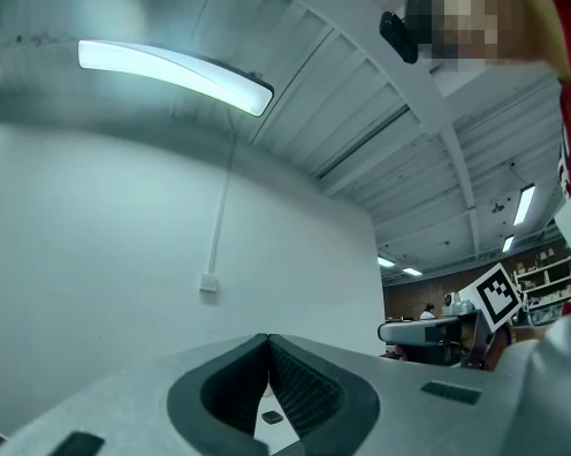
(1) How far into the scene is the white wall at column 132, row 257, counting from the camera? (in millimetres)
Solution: 700 millimetres
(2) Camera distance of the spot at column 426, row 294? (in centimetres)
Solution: 435.1 centimetres
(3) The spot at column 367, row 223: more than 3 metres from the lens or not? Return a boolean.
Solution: false
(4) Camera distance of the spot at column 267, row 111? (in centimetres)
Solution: 126.9 centimetres
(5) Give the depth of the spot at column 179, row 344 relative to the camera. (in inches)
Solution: 25.9 inches
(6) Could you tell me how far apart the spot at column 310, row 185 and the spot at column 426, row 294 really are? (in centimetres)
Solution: 537.8 centimetres
